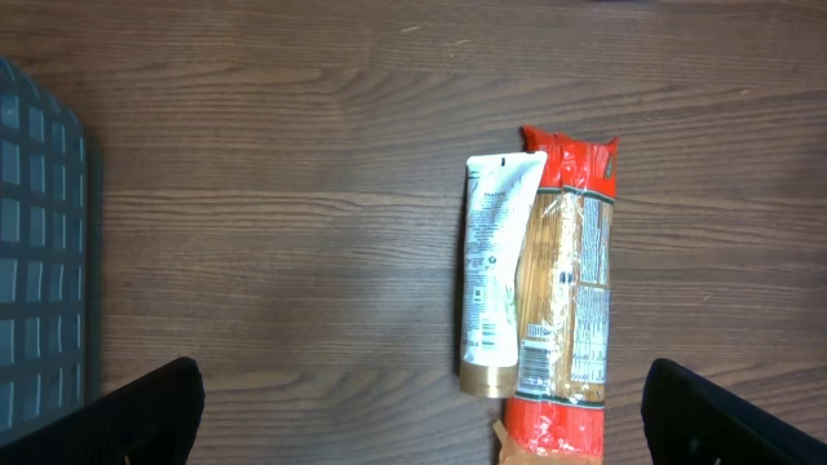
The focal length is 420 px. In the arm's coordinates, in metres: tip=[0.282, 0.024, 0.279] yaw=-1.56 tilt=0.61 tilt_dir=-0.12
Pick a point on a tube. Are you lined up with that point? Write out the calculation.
Tube: at (504, 175)
Spot straight below the gripper: (385, 319)
Gap right in the image ≈ 0.102 m
Gap up in the image ≈ 0.129 m
Image right, in the arm's axes = (cos(yaw), sin(yaw)) = (cos(-1.56), sin(-1.56)) = (0.011, -1.000)
Image up, in the arm's axes = (-sin(yaw), cos(yaw)) = (1.000, 0.011)
Move = gap right × image right + gap up × image up = 0.102 × (0.011, -1.000) + 0.129 × (1.000, 0.011) = (0.130, -0.101) m
Target = tip + move = (0.282, 0.024) + (0.130, -0.101) = (0.412, -0.077) m
Length of the move = √(0.130² + (-0.101)²) = 0.165 m
Lined up (within 0.02 m)? 0.165 ≥ 0.02, so no
